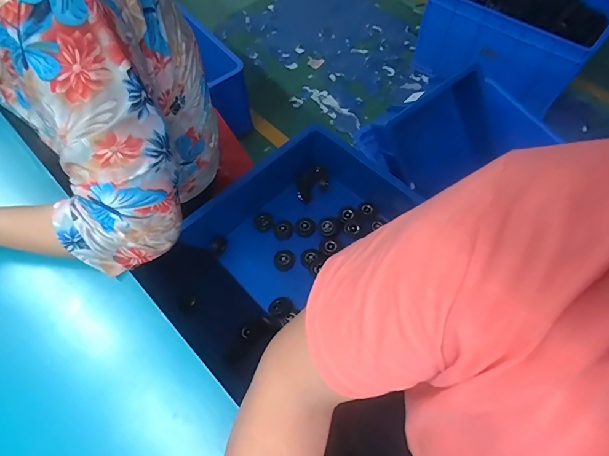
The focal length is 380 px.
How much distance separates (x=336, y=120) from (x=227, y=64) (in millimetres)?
527

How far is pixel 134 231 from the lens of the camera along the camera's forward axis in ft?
1.327

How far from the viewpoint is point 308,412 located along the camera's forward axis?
0.303m

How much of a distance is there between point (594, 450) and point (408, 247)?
4.95 inches

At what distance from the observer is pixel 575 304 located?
16.0cm

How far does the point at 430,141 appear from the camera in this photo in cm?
117.2

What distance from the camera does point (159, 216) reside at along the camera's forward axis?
417 millimetres

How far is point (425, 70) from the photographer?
214.3 centimetres

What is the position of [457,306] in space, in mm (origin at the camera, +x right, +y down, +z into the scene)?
(79, 40, 194)

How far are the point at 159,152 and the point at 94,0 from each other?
141 mm

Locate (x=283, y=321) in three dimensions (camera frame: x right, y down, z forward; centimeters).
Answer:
(-3.7, 16.7, 67.5)

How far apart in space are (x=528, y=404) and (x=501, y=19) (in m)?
1.867

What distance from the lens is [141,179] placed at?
38.7cm

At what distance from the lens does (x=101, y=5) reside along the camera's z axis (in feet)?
1.129

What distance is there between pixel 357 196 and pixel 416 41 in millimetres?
1862

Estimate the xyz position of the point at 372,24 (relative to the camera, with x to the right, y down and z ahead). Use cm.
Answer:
(44.3, -132.5, 246.6)

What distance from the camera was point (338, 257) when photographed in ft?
1.033

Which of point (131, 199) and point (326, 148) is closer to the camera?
point (131, 199)

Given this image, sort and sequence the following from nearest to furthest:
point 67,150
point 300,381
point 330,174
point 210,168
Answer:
point 300,381 < point 67,150 < point 210,168 < point 330,174

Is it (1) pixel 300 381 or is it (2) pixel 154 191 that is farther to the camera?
(2) pixel 154 191

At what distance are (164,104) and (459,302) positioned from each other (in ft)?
1.549

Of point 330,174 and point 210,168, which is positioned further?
point 330,174

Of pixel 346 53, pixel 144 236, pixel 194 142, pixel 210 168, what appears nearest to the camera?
pixel 144 236
